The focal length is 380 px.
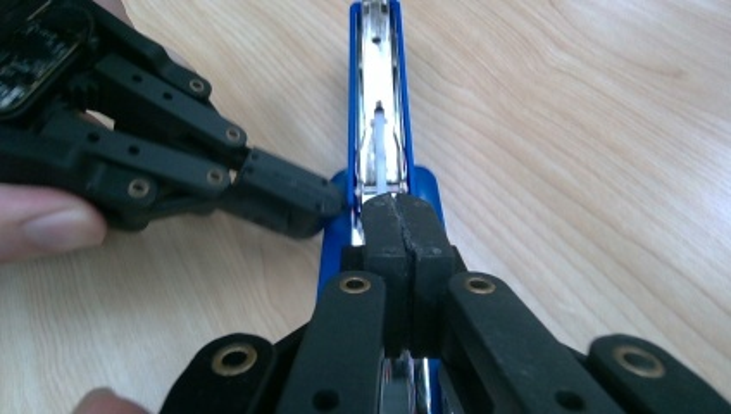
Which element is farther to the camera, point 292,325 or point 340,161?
point 340,161

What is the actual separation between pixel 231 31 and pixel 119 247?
150mm

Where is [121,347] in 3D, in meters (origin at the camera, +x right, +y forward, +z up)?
(-0.099, 0.152, -0.058)

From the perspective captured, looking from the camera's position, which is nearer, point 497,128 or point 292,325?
point 292,325

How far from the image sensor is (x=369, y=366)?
0.167 ft

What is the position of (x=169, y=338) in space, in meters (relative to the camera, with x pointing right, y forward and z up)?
(-0.079, 0.152, -0.054)

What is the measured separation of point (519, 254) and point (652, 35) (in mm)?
161

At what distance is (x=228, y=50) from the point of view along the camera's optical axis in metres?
0.232

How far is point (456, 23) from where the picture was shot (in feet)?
0.746

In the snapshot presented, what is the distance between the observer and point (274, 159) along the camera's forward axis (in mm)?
132

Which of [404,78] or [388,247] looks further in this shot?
[404,78]

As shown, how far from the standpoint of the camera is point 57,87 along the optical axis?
105mm

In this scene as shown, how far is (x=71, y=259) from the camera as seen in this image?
17.2 centimetres

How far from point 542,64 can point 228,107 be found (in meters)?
0.176

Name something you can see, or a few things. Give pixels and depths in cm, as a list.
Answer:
- metal magazine [380,130]: 15.1 cm

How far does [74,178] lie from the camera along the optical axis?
94mm

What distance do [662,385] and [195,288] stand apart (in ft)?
0.522

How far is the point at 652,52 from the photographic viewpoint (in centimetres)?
20.4
